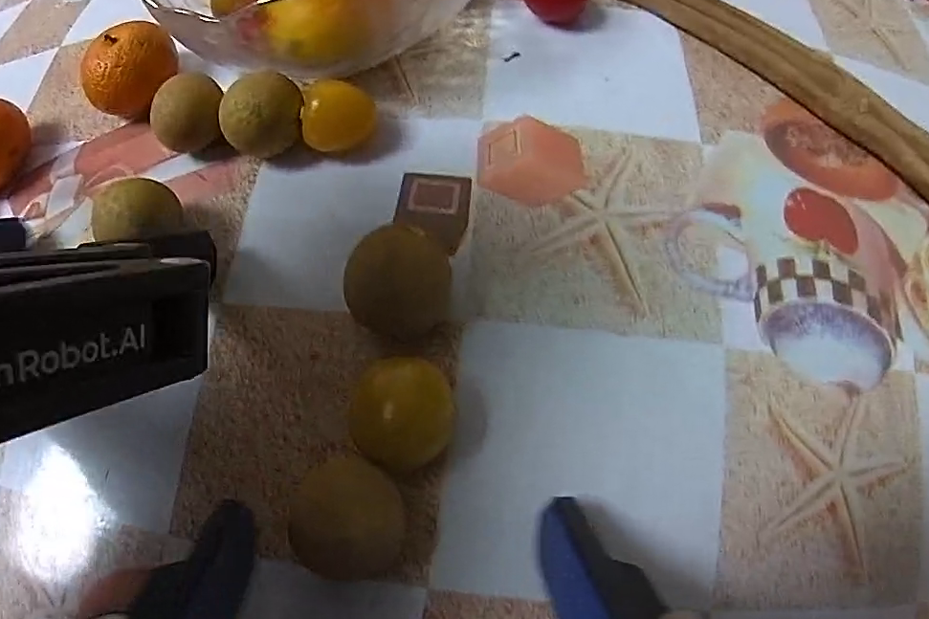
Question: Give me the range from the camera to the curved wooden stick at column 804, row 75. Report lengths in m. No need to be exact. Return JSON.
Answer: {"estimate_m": 0.14}

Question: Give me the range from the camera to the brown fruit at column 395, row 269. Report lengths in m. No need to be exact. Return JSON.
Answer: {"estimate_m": 0.13}

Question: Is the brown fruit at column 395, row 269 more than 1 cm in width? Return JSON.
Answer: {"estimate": true}

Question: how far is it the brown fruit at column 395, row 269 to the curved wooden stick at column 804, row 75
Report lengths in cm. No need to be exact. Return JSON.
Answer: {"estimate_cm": 15}

